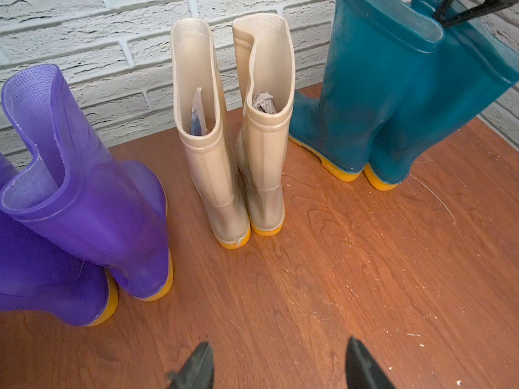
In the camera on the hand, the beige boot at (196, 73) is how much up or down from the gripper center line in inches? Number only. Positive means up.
2
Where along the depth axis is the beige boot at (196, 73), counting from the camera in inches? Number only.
12
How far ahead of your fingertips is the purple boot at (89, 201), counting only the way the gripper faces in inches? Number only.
5
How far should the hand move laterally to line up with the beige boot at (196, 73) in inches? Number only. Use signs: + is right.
-4
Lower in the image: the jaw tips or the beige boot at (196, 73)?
the jaw tips
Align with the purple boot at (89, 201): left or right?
left
